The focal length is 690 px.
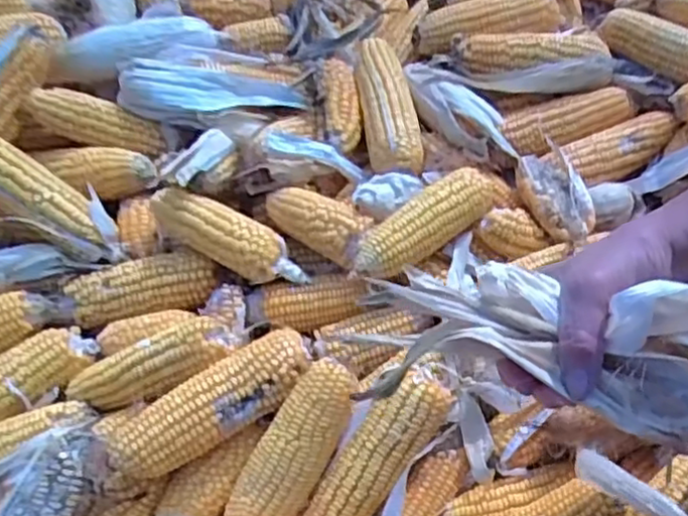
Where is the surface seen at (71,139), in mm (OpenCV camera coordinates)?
(-253, -108, 781)

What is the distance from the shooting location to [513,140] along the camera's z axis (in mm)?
691

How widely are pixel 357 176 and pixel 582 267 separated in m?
0.36

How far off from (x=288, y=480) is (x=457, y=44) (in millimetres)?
472

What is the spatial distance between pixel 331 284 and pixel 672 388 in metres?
0.34

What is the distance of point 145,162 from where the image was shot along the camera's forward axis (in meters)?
0.74

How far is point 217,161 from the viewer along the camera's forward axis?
69.1cm

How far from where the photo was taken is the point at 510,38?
722 millimetres

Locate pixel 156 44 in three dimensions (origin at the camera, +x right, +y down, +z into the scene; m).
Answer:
(-0.176, -0.210, 0.803)

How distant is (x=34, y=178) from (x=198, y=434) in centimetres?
29.6

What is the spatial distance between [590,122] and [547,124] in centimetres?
4.7

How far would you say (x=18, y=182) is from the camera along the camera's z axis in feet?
2.29

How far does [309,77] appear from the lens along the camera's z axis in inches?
29.96

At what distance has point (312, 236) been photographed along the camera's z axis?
0.64 m

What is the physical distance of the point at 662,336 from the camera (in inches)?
13.77

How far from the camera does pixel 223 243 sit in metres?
0.65

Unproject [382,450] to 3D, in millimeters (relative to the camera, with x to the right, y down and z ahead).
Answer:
(30, 145, 512)
